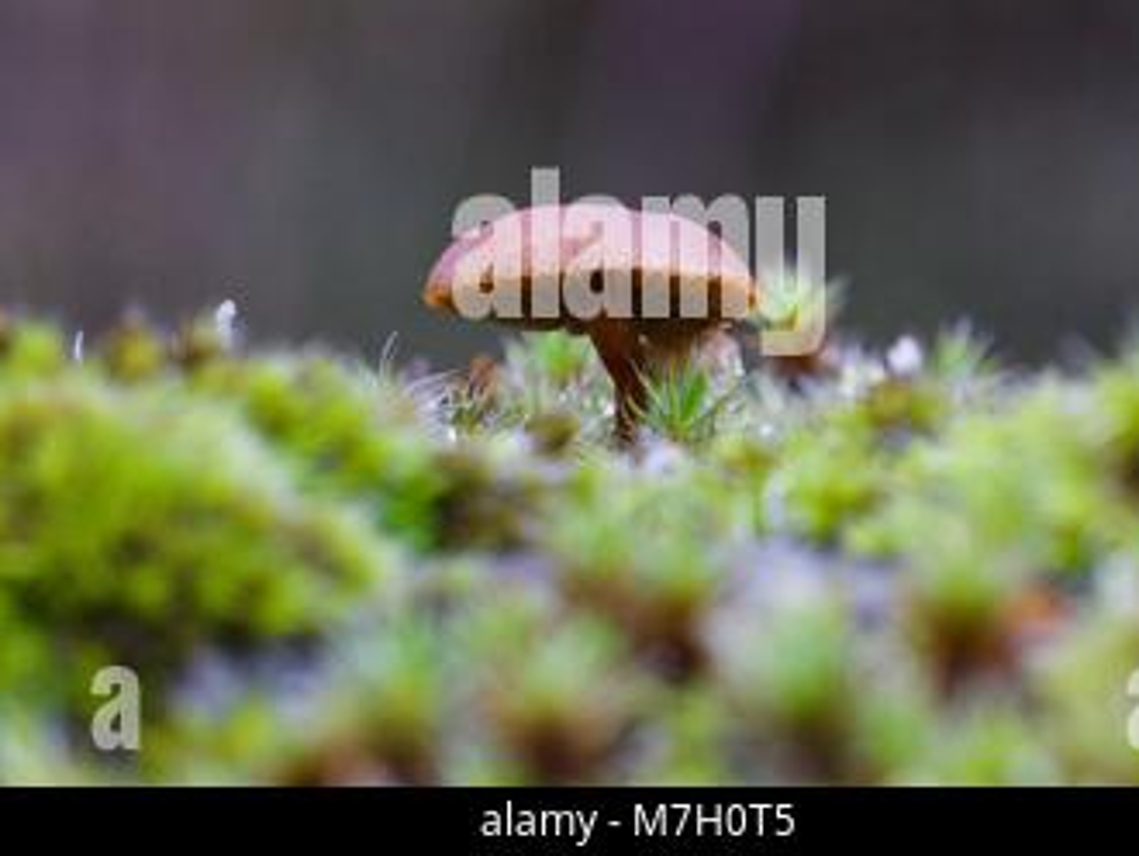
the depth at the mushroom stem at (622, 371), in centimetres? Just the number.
17.8

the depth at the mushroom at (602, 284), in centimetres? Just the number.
17.3

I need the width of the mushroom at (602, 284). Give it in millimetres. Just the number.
20

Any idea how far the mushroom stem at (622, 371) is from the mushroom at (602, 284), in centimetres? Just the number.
0.7

